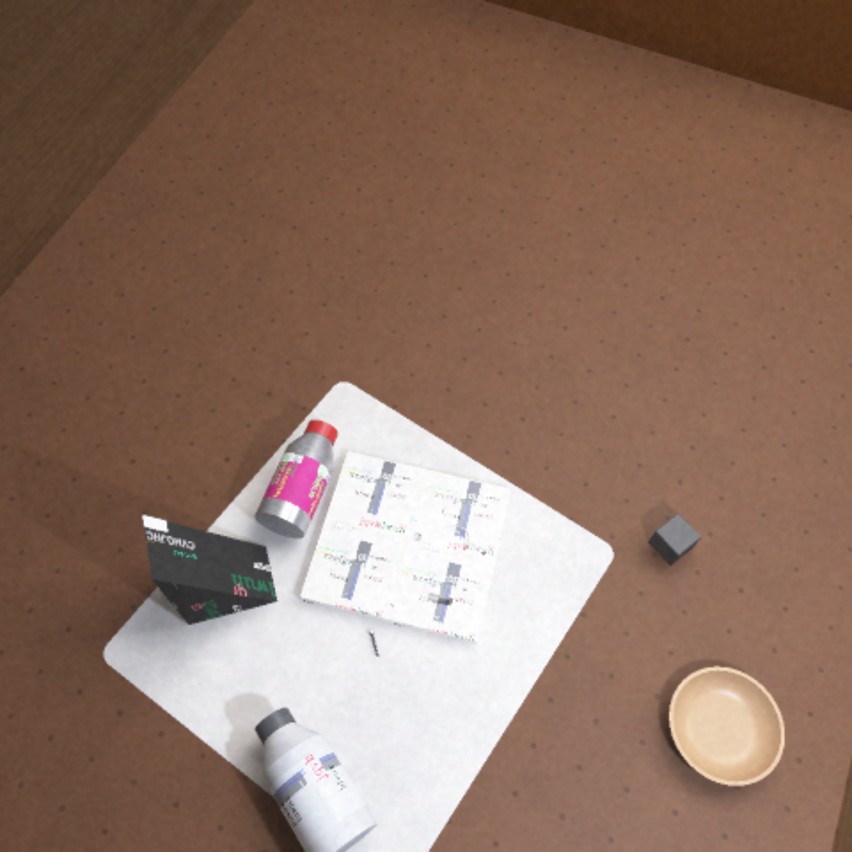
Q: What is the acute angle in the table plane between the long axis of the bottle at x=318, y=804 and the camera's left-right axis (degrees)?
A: 55°
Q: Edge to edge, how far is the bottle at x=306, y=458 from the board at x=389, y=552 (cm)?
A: 0.8 cm
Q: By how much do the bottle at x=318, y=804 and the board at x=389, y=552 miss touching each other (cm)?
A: 9.4 cm
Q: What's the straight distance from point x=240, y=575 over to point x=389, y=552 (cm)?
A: 13.1 cm
